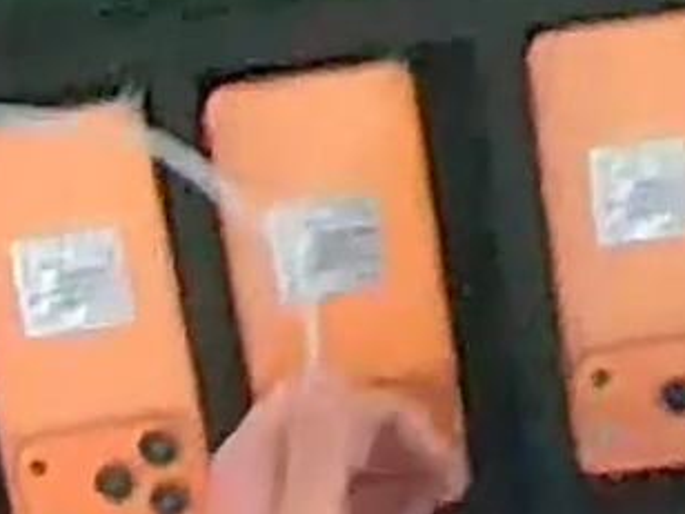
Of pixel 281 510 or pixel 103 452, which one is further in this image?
pixel 103 452

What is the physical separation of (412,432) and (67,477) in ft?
0.471

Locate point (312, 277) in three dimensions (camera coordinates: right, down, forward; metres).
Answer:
(-0.011, 0.007, 0.641)

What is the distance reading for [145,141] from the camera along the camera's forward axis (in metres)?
0.639

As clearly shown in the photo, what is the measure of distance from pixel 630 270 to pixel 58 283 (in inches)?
8.25

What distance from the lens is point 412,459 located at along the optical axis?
1.900 ft

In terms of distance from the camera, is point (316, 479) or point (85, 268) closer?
point (316, 479)

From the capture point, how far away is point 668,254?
0.630 meters

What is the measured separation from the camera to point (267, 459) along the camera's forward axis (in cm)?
54.8

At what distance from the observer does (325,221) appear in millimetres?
638

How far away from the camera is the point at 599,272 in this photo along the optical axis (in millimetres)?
631

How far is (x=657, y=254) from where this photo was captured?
629 mm

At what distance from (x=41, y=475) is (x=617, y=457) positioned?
0.214 meters

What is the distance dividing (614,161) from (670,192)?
0.023 m

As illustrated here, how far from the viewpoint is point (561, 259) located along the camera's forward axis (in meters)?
0.631

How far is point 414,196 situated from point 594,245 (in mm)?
68

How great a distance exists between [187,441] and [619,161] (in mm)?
189

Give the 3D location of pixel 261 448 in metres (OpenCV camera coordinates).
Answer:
(-0.026, 0.061, 0.552)

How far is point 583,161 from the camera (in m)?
0.627

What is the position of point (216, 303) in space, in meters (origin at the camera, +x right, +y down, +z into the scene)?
(-0.047, 0.017, 0.648)

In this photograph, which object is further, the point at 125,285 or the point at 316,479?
the point at 125,285
